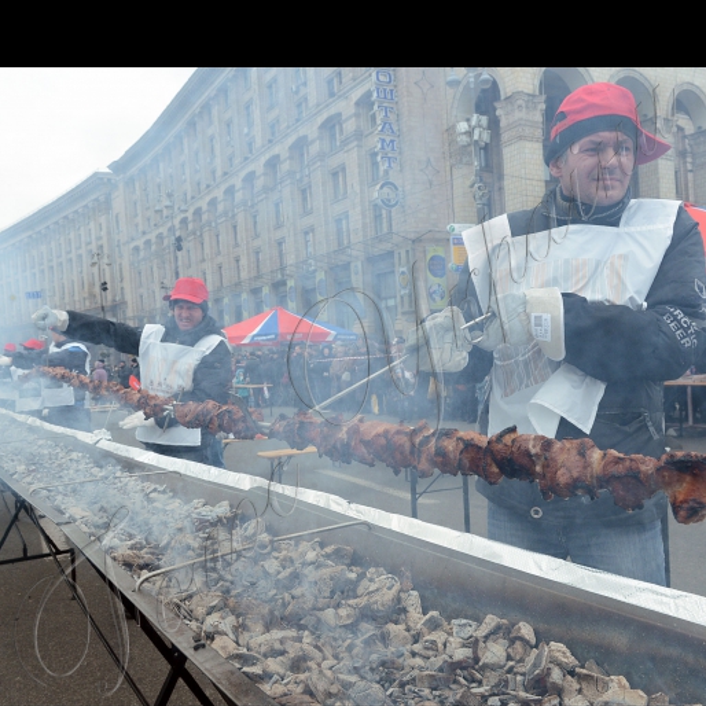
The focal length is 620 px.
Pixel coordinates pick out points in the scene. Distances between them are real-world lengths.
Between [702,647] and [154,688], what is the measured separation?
7.95 feet

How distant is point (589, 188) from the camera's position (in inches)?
63.6

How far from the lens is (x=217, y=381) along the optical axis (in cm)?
353

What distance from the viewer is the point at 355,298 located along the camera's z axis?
8.12 feet

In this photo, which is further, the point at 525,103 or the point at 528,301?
the point at 525,103

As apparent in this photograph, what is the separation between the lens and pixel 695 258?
154 centimetres

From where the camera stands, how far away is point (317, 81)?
10.1 feet

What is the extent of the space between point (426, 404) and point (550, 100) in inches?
202

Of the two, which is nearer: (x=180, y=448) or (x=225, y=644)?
(x=225, y=644)

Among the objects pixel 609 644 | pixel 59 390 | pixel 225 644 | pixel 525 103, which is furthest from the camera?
pixel 59 390

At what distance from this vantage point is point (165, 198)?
4.31m

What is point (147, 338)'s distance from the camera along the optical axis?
12.3 ft

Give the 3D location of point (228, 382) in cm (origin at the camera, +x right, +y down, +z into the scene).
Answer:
(-71, 17, 355)

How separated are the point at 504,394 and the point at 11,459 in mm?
4474

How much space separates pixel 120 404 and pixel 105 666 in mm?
2536

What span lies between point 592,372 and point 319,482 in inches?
199

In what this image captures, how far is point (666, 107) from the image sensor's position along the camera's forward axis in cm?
202

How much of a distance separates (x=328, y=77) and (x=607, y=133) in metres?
1.91

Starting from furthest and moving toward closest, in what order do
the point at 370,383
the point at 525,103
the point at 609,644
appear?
the point at 525,103
the point at 370,383
the point at 609,644

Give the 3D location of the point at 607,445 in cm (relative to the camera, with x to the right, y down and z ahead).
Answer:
(66, 24, 162)

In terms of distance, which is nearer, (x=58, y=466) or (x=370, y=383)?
(x=370, y=383)

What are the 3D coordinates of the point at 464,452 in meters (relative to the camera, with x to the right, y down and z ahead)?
(0.29, 0.26, 1.59)

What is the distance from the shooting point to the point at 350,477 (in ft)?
22.5
